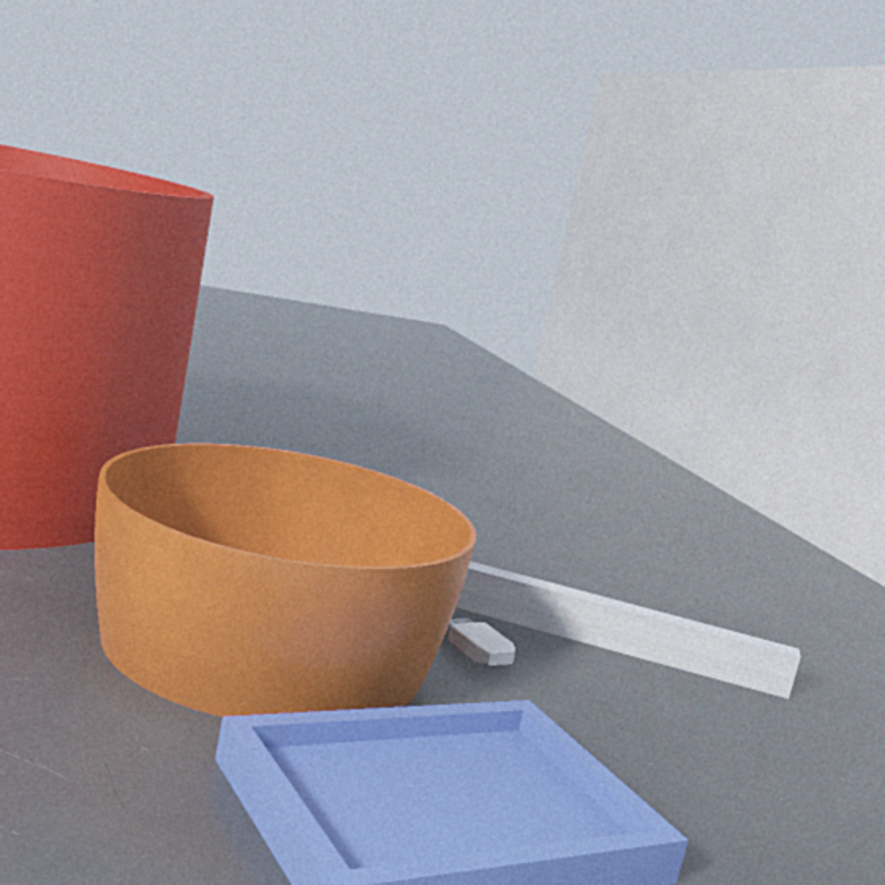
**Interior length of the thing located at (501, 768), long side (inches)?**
4.4 inches.

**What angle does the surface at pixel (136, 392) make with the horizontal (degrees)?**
90 degrees.

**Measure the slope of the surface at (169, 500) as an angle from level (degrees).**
84 degrees.

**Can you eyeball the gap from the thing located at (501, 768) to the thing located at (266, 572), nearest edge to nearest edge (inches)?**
0.5 inches.

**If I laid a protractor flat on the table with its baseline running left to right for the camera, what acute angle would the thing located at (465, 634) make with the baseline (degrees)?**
58 degrees.

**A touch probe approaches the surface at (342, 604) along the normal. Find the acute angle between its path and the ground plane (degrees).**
4 degrees.

